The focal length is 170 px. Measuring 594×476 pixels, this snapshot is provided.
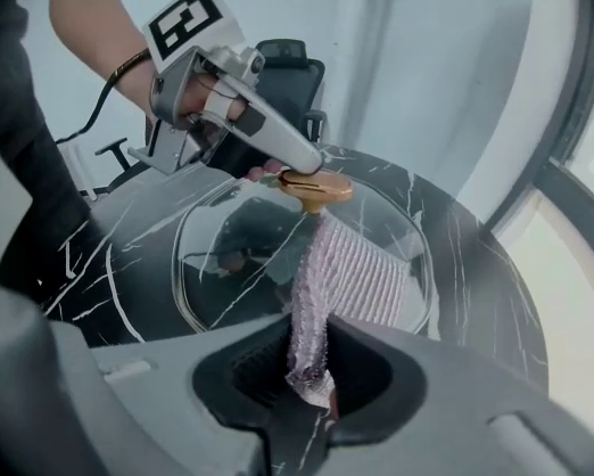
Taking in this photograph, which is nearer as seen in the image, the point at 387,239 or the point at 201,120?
the point at 201,120

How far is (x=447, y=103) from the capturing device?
273 mm

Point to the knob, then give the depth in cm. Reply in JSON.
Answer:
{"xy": [322, 189], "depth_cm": 15.1}

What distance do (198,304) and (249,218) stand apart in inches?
4.58

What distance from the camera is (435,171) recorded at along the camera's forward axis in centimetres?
36.7

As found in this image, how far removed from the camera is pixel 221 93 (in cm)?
9.4

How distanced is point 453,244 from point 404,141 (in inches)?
18.70

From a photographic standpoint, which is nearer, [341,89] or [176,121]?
[176,121]

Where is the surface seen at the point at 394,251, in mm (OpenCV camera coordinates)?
(120, 18, 192)

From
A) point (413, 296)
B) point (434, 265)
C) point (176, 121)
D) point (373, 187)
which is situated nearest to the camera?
point (176, 121)

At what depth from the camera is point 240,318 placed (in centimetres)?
13.4

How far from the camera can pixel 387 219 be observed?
0.234 metres

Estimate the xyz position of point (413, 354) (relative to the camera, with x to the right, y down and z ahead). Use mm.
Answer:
(44, 47, 51)

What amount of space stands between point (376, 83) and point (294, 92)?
493 mm

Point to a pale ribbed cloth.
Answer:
(348, 276)

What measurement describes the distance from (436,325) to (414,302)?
0.109 feet

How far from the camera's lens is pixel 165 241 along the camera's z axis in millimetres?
179

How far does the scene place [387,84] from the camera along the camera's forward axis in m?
0.520

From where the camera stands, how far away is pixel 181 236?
0.186 meters
